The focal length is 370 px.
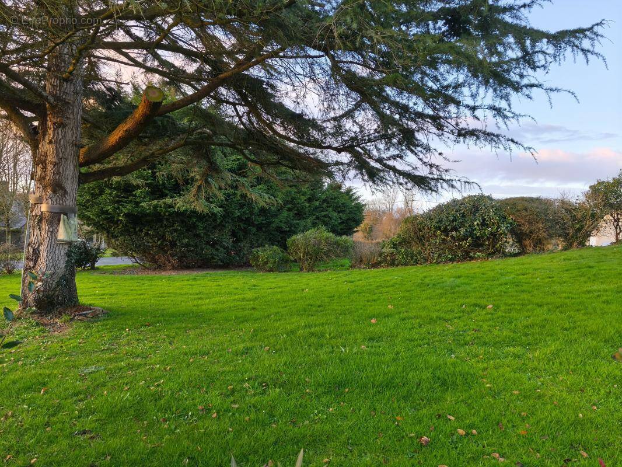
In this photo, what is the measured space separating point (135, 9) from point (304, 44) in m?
1.64

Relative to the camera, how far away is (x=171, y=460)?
249 centimetres

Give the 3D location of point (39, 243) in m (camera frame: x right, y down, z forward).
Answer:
(-4.30, 0.16, 5.85)

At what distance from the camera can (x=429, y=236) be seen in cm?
1231

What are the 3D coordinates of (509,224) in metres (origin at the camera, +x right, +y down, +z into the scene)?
(5.96, -0.27, 11.05)

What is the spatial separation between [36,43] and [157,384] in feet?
13.6

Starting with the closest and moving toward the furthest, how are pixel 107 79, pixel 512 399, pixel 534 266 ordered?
1. pixel 512 399
2. pixel 107 79
3. pixel 534 266

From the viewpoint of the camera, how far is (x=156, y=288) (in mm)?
9461

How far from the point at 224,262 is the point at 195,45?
37.9 feet

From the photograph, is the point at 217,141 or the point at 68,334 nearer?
the point at 68,334

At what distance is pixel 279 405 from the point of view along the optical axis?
3.20 metres

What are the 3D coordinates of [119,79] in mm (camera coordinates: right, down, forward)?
(-3516, -2829, 6785)

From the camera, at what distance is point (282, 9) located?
11.4 ft

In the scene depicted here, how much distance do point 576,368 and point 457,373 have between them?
3.90 ft

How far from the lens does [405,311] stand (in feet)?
19.9

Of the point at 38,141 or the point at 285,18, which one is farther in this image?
the point at 38,141

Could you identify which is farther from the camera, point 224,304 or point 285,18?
point 224,304

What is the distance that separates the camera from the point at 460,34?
4102mm

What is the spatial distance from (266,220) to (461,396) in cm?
1399

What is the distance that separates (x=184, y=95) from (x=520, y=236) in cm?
1038

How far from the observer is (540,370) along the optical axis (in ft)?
12.1

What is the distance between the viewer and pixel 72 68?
205 inches

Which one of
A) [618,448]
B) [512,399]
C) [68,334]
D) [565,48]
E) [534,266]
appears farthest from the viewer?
[534,266]
